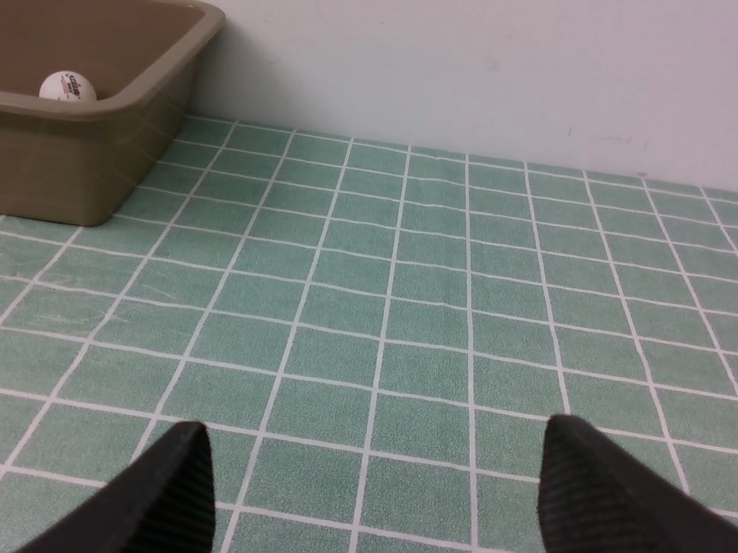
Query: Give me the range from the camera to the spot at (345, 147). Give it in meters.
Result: 0.562
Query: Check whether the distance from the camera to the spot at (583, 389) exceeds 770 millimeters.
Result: No
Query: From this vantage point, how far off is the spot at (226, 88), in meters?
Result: 0.568
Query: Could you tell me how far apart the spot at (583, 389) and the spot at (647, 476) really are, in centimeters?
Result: 27.6
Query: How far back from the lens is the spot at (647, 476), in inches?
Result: 3.7
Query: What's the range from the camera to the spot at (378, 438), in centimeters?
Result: 31.3
